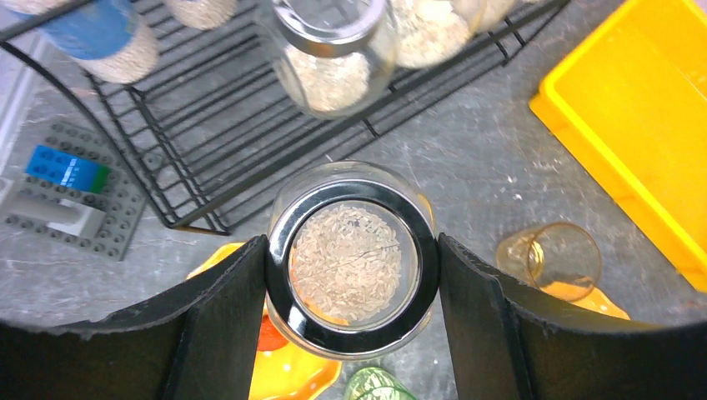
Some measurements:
If the robot picked up the metal-rimmed jar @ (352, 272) and set it down at the yellow tray @ (619, 102), would the object move farther from the camera or closer to the camera?
A. closer
B. farther
B
Seen in the photo, is the metal-rimmed jar positioned left or right of the yellow tray @ (619, 102)?
A. left
B. right
A
Considering only width, is the metal-rimmed jar narrow enough to pass between fingers opened to 10 centimetres?
A. Yes
B. No
A
Picture-wise, does getting the yellow tray @ (619, 102) to the metal-rimmed jar require moving it down or up?
A. up
B. down
B
